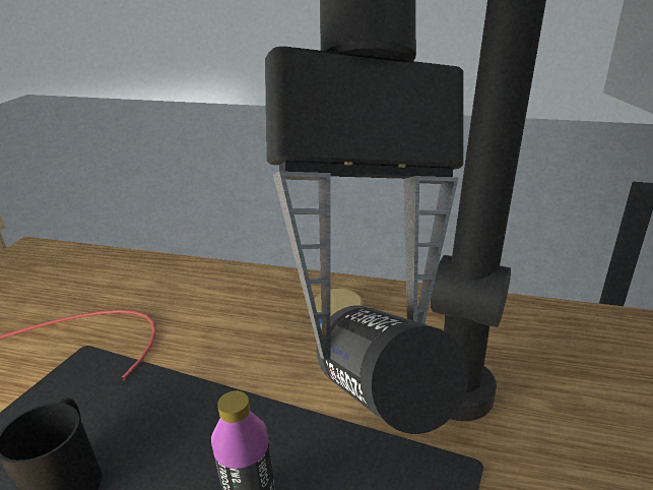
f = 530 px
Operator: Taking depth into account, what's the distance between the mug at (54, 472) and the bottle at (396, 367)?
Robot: Roughly 48.1 centimetres.
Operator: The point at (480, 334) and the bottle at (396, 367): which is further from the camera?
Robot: The point at (480, 334).
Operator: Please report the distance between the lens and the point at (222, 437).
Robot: Roughly 52.5 centimetres.
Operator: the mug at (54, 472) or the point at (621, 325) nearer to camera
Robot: The mug at (54, 472).
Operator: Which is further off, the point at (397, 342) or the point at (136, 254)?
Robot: The point at (136, 254).
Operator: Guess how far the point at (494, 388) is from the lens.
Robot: Roughly 69.3 centimetres.
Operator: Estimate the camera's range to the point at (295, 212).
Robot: Roughly 30.1 centimetres.
